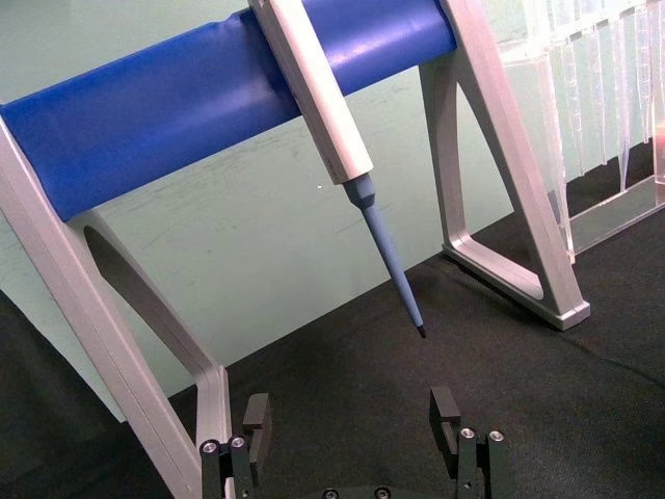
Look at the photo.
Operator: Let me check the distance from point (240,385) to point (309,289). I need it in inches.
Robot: ~15.9 inches
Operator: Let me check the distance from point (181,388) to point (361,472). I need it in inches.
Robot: ~21.8 inches
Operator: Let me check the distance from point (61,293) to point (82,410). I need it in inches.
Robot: ~19.7 inches
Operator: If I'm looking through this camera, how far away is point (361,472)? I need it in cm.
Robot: ~25.5 centimetres
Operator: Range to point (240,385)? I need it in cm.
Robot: ~39.2 centimetres
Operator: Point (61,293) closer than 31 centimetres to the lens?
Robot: yep
